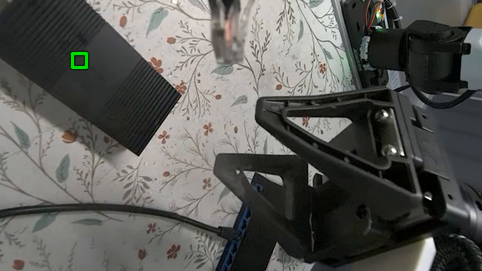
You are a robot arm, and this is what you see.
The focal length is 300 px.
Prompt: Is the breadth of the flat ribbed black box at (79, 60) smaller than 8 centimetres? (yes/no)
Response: yes

